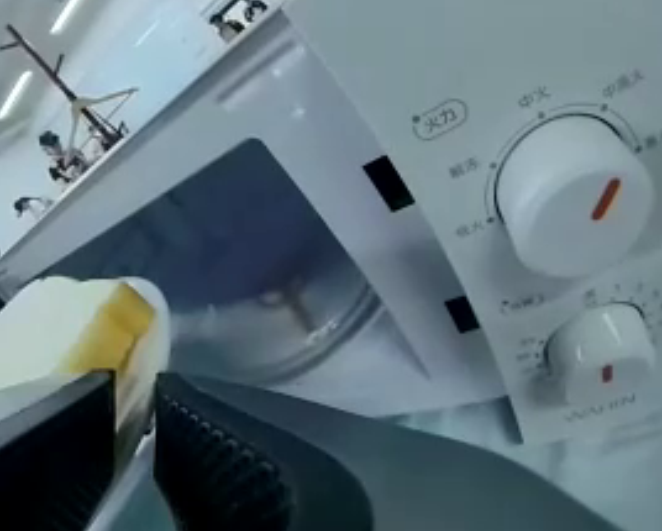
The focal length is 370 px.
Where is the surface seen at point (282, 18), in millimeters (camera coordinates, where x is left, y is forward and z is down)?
(9, 104, -76)

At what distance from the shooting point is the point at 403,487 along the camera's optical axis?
0.220 feet

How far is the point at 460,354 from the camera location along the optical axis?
0.211m

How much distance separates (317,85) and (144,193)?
0.318 ft

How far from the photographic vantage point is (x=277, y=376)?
288 mm

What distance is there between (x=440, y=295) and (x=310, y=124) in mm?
97

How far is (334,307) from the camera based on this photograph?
0.311 metres

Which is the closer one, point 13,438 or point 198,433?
point 13,438

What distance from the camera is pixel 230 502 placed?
0.269 feet

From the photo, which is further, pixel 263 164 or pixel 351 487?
pixel 263 164

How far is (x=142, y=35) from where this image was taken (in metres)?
3.827

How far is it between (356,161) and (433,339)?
0.353 feet

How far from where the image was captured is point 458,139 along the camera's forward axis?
0.104m

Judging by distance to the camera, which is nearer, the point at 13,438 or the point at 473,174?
the point at 13,438

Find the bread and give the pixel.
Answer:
(50, 339)

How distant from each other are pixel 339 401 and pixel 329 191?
170mm

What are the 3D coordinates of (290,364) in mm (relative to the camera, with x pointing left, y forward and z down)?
(27, 288, 73)

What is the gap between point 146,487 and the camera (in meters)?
0.320
